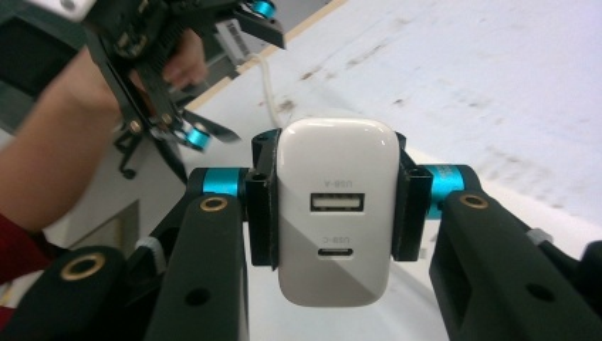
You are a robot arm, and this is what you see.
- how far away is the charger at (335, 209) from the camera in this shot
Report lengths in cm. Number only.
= 9.1
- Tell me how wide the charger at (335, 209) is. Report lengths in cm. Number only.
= 3.4
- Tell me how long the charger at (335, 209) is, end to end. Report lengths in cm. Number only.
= 5.8
